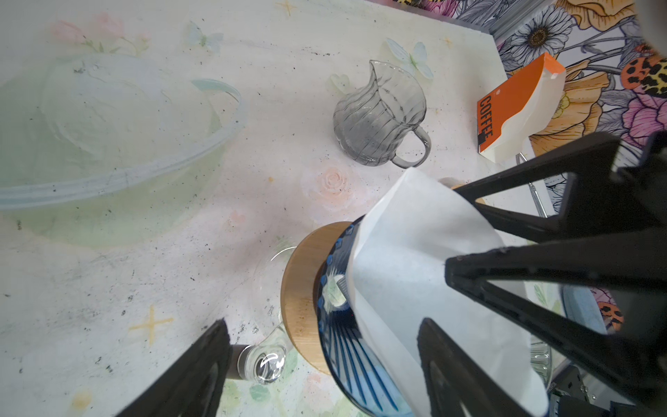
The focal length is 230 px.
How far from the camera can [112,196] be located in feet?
0.743

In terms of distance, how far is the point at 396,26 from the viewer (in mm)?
466

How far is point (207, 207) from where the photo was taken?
10.16 inches

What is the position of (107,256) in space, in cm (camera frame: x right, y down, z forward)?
(-20.0, 4.9, 21.5)

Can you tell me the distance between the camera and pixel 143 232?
0.230 meters

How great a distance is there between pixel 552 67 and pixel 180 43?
58.4 centimetres

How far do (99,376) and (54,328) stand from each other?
52mm

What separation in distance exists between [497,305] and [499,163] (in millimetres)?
512

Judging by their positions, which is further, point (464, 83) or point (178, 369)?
point (464, 83)

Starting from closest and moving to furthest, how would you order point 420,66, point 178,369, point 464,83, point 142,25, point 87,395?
point 178,369 < point 87,395 < point 142,25 < point 420,66 < point 464,83

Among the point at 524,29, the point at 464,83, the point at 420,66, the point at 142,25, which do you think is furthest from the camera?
the point at 524,29

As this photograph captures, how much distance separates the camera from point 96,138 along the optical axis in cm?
23.2

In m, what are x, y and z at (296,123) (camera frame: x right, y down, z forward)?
(-0.040, -0.100, 0.326)

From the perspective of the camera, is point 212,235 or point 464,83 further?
point 464,83

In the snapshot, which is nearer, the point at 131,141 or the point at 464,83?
the point at 131,141

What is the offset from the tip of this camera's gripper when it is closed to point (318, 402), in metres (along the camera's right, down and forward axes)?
(-0.007, 0.158, 0.165)

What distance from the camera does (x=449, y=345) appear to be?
0.252 ft

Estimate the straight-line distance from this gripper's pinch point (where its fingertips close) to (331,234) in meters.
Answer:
0.086

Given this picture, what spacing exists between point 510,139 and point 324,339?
0.528 meters

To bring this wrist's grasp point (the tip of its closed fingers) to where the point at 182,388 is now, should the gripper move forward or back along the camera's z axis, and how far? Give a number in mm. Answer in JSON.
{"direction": "back", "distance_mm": 30}

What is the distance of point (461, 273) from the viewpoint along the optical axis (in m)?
0.107

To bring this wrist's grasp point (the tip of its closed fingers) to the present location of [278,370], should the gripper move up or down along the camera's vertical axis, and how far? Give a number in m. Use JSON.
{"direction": "down", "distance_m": 0.055}

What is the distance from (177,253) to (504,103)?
58.4 cm

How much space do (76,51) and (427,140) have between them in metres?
0.398

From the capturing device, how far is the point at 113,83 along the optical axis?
0.813 feet

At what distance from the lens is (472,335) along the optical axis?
12.5 cm

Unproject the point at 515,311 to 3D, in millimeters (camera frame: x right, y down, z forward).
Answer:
(81, 44, 100)
